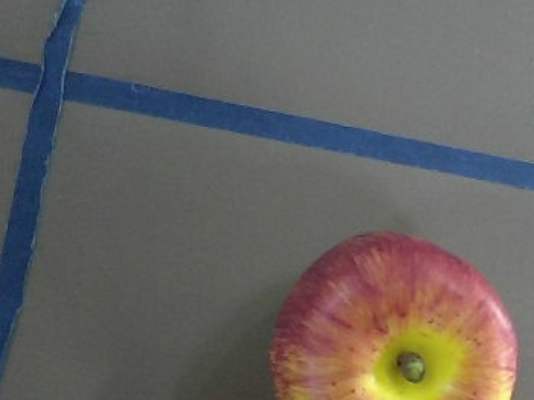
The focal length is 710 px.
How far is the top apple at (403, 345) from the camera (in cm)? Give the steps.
Actual span ~ 7.0 cm
Opposite edges: (270, 351), (515, 340)
Apparent span = sqrt((515 - 270)**2 + (351 - 340)**2) = 245 px
Distance from the camera = focal length * actual span / apparent span = 710 * 7.0 / 245 = 20.3 cm
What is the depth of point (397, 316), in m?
0.19
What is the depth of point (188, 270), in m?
0.24
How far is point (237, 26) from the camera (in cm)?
24.0
